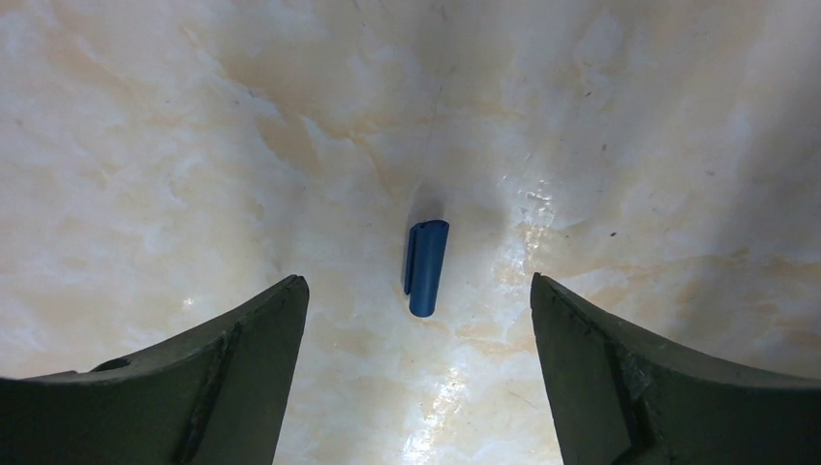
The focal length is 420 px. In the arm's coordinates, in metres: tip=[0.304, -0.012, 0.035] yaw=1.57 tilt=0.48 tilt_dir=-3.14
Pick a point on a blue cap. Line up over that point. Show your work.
Blue cap: at (426, 262)
Spot straight below the gripper: (417, 264)
Gap right in the image ≈ 0.003 m
Gap up in the image ≈ 0.002 m
Image right, in the arm's axes = (cos(yaw), sin(yaw)) = (cos(1.57), sin(1.57)) = (0.001, 1.000)
Image up, in the arm's axes = (-sin(yaw), cos(yaw)) = (-1.000, 0.001)
Move = gap right * image right + gap up * image up = 0.003 * (0.001, 1.000) + 0.002 * (-1.000, 0.001) = (-0.002, 0.003) m
New position = tip + move = (0.304, -0.012) + (-0.002, 0.003) = (0.302, -0.009) m
Length of the move = sqrt((-0.002)^2 + 0.003^2) = 0.004 m
Already lined up (within 0.02 m)? 0.004 < 0.02, so yes
